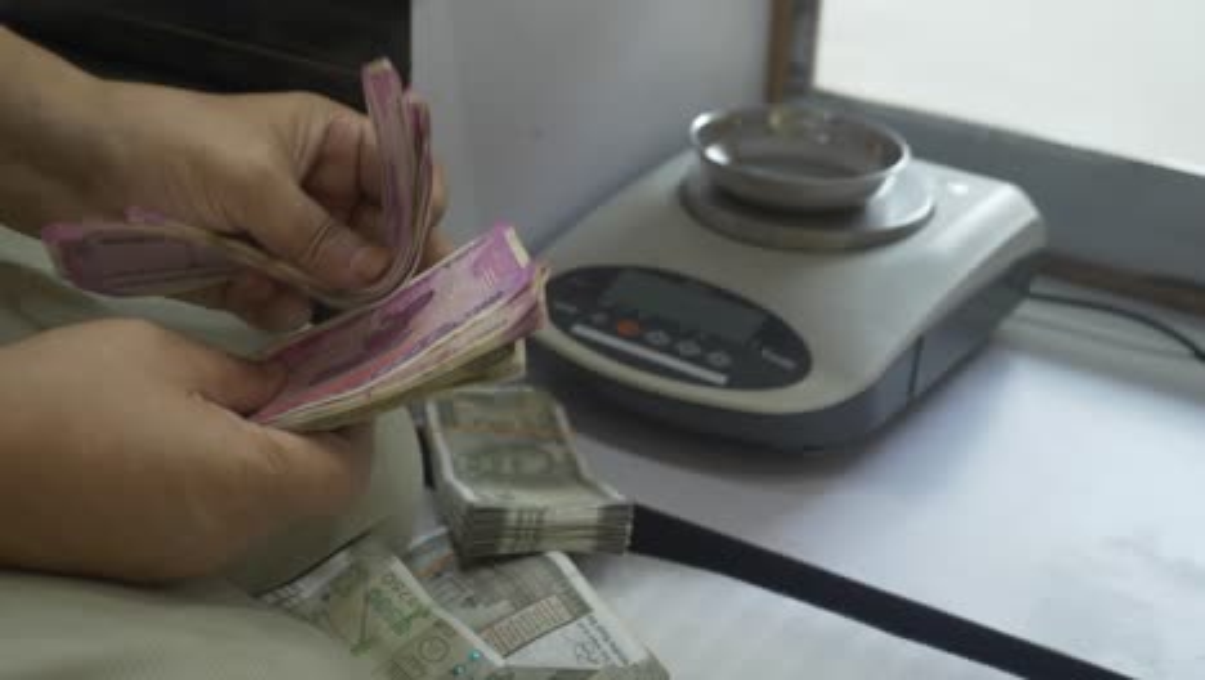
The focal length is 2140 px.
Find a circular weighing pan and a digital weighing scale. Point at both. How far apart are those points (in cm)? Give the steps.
Circular weighing pan: at (812, 225), depth ≈ 113.7 cm
Digital weighing scale: at (789, 282), depth ≈ 111.1 cm
Gap in the image plane ≈ 3.4 cm
Depth gap = 113.7 - 111.1 = 2.6 cm
Distance = √(gap in the image plane² + depth gap²) = √(3.4² + 2.6²) = 4.3 cm
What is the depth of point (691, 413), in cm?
105.3
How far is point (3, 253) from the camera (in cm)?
98.5
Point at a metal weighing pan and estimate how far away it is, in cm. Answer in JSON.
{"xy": [796, 155], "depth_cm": 121.4}
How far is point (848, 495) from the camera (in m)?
1.052
